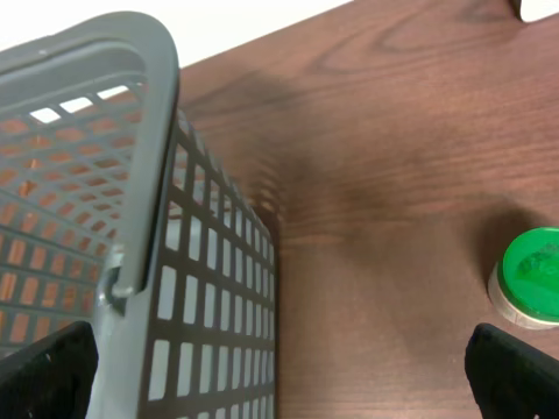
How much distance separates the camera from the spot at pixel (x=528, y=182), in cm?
roughly 36.9 cm

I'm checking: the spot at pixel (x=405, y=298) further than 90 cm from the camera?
no

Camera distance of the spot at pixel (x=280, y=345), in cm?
roughly 39.8 cm

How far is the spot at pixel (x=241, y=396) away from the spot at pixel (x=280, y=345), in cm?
roughly 13.7 cm

